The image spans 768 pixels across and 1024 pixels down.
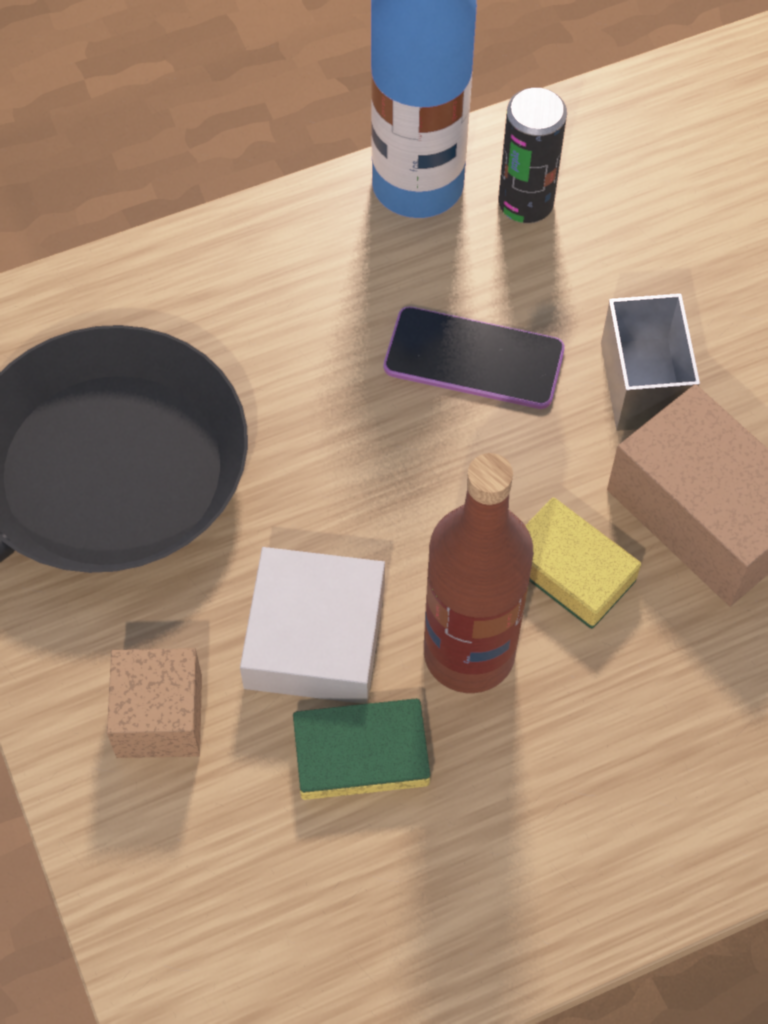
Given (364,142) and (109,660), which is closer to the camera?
(109,660)

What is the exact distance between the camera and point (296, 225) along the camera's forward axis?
162.4 centimetres

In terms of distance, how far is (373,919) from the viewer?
52.07 inches

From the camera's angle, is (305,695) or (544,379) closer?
(305,695)

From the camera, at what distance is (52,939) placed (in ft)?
7.262

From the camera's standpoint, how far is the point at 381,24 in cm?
143.0

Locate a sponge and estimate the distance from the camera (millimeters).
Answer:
[578, 563], 1425 millimeters

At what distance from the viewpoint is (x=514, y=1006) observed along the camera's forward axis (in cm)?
129.3

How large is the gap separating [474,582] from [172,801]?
318 millimetres

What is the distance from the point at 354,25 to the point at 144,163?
17.52 inches

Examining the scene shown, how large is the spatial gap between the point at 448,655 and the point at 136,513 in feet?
1.016

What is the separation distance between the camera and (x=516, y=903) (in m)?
1.329

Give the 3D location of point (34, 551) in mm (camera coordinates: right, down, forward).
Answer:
(-288, 33, 1434)

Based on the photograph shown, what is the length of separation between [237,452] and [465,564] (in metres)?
0.317

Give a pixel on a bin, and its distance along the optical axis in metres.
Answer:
[646,357], 1.554 metres

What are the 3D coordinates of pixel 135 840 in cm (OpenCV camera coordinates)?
(-19.3, 25.5, 135.1)

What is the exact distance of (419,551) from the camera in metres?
1.467

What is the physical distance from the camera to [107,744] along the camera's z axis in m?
1.387

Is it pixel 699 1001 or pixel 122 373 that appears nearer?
pixel 122 373
